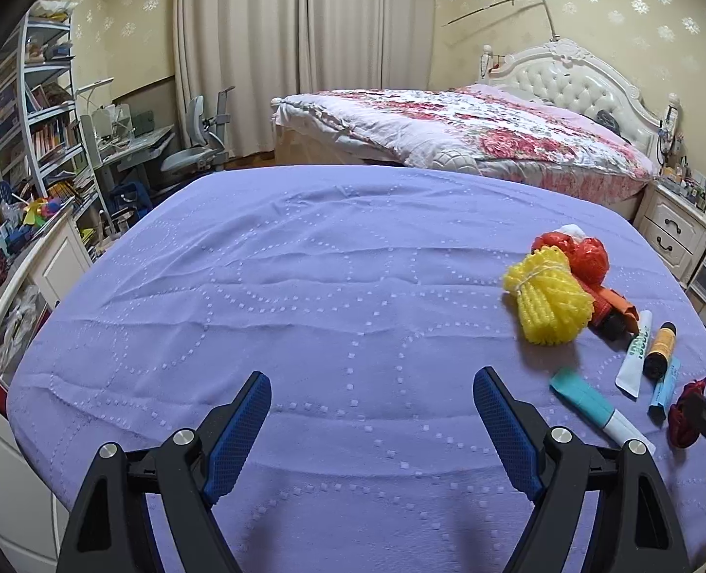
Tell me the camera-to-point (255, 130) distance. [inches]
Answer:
93.1
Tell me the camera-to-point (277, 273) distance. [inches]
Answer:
9.7
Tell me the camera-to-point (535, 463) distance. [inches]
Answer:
2.3
